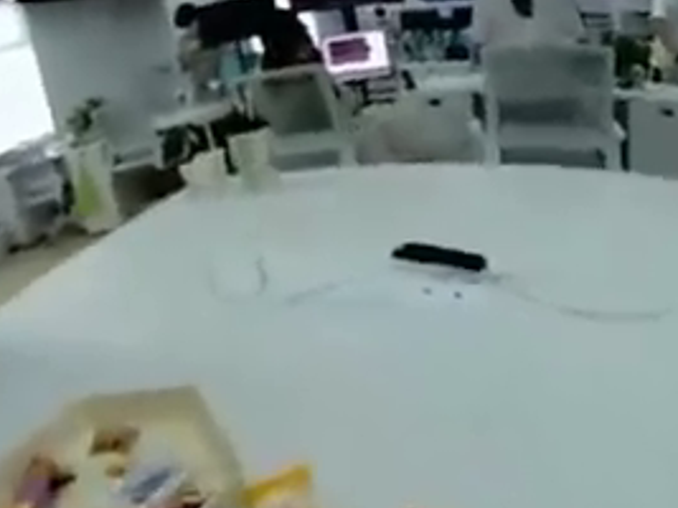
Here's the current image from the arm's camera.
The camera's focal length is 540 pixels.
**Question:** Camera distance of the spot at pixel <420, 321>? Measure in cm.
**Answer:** Approximately 50.9 cm.

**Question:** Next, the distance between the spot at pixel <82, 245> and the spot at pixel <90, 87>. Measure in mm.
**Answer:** Somewhere around 2327 mm.

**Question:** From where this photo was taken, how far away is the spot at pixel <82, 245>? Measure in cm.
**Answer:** Around 393.8 cm.

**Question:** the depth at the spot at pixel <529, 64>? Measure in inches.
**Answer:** I'd estimate 64.9 in.

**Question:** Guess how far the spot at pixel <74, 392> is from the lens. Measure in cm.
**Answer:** That's 48.6 cm.

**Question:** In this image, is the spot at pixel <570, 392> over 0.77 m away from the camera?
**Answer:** No.

